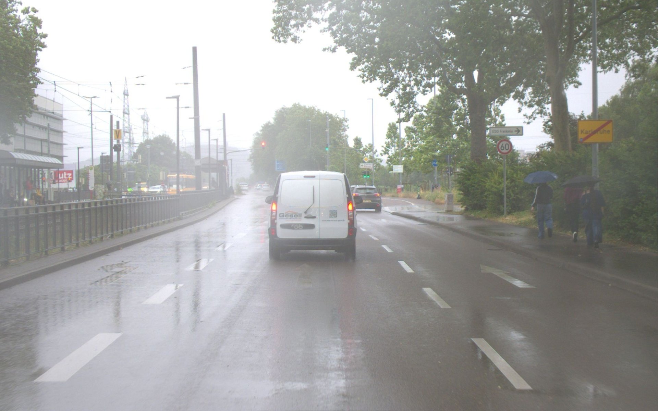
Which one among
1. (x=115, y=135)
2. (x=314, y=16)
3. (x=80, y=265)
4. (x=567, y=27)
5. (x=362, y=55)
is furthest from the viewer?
(x=314, y=16)

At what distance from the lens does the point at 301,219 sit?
22394 mm

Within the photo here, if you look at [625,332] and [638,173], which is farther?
[625,332]

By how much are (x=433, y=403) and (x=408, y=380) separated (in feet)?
3.03

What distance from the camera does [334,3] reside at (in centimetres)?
4919

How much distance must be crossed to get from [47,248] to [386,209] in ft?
139

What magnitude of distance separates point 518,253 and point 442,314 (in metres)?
13.2

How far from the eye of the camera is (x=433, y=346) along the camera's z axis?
9.91 m

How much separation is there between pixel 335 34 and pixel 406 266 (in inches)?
1248

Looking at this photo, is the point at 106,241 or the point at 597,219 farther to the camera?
the point at 597,219

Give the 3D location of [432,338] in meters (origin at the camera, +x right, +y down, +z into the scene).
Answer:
(0.94, 1.21, 10.36)

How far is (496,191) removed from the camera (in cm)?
4521

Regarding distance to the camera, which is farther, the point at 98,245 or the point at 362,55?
the point at 362,55

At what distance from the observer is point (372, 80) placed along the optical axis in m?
58.5

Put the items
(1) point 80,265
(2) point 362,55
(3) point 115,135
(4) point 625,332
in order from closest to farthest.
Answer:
(1) point 80,265, (4) point 625,332, (3) point 115,135, (2) point 362,55

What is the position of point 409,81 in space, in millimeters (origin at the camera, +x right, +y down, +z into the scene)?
(4100, -5935, 58451)

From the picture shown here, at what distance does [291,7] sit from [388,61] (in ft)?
16.1

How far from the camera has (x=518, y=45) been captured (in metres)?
41.1

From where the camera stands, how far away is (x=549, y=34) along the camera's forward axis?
136 ft

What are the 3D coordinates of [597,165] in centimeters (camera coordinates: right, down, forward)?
(770, -101, 3344)

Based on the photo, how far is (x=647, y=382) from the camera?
316 inches

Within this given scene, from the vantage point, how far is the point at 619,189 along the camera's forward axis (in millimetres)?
27184

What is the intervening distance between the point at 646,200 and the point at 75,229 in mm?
12375
